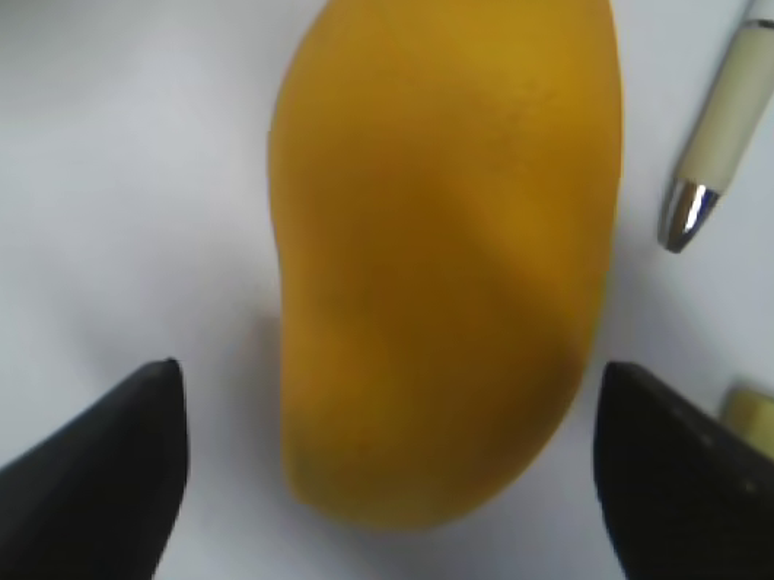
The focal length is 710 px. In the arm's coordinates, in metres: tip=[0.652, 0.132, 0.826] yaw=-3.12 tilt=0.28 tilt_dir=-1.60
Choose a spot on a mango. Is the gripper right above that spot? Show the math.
Mango: pixel (446, 204)
Spot straight below the gripper: (390, 433)
Error right in the picture ≈ 0.009 m
Error up in the picture ≈ 0.039 m
Picture right, in the arm's axes = (cos(yaw), sin(yaw)) = (cos(-3.12), sin(-3.12)) = (-1.000, -0.022)
Picture up, in the arm's axes = (-sin(yaw), cos(yaw)) = (0.022, -1.000)
Move = error right × picture right + error up × picture up = 0.009 × (-1.000, -0.022) + 0.039 × (0.022, -1.000) = (-0.008, -0.039) m
New position = tip + move = (0.652, 0.132) + (-0.008, -0.039) = (0.644, 0.093) m
Distance to move = √((-0.008)² + (-0.039)²) = 0.040 m
Lined up (within 0.02 m)? 0.040 ≥ 0.02, so no
